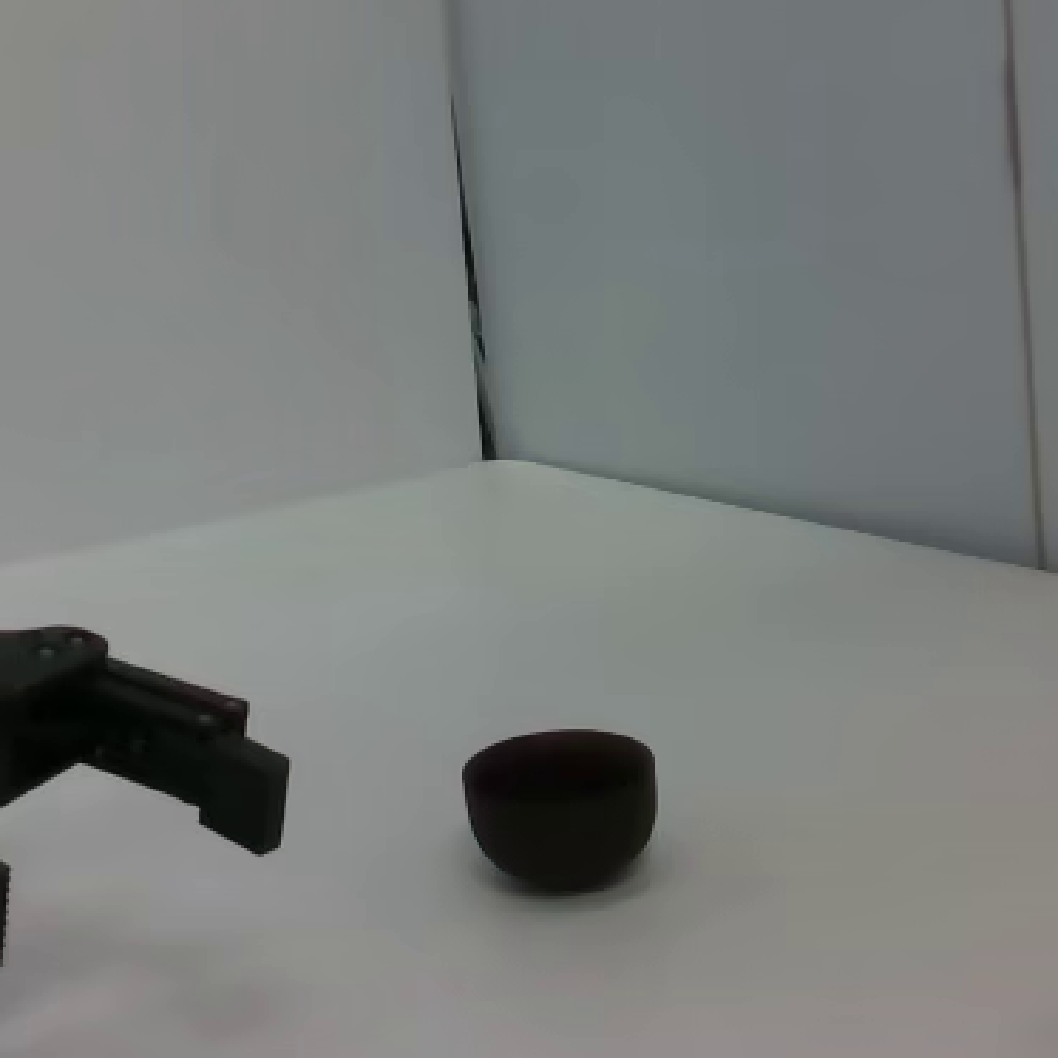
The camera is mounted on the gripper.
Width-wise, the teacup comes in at 49 millimetres.
